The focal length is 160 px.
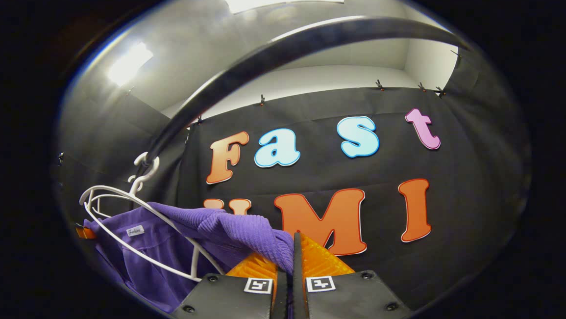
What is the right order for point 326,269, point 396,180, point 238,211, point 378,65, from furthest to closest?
point 378,65 > point 238,211 > point 396,180 > point 326,269

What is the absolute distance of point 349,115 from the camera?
77.1 cm

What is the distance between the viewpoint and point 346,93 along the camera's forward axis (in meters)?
0.856

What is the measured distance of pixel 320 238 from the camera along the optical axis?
0.544 meters

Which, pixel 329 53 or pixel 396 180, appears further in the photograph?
pixel 329 53

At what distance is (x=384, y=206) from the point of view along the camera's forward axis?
0.510 meters

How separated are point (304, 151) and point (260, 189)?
0.294 metres

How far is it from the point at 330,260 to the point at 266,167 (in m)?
0.719

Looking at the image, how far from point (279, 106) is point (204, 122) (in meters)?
0.684

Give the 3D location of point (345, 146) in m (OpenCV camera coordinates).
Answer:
(0.292, -0.074, 0.692)

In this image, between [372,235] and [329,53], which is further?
[329,53]

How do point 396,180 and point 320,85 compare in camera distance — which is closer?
point 396,180

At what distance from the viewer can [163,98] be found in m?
2.034

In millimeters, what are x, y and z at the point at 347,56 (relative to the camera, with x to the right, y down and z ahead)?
(776, -1449, 1417)

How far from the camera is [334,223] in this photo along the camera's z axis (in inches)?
21.77

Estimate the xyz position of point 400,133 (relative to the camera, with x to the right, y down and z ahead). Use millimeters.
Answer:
(585, -158, 619)

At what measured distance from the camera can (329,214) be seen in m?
0.578

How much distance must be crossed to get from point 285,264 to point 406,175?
694mm

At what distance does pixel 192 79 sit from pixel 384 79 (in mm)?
2596

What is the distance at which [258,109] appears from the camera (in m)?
1.037

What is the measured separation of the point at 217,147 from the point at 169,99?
2.292m

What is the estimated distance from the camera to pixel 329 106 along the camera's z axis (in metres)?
0.846

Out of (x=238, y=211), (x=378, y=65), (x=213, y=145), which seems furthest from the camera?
(x=378, y=65)
